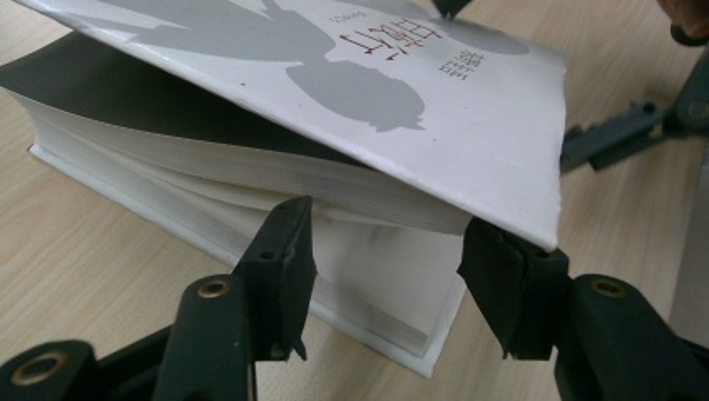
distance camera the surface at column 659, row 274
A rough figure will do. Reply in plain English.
The camera is 16 centimeters from the surface at column 659, row 274.

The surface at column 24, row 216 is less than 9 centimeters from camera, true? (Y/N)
N

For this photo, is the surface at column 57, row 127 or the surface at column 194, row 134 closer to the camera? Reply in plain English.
The surface at column 194, row 134 is nearer.

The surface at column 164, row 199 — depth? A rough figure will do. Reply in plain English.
Close to 16 centimeters.

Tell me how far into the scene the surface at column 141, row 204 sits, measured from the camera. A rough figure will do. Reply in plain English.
Around 17 centimeters.

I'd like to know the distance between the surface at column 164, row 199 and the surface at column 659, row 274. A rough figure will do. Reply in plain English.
It comes to 22 centimeters.

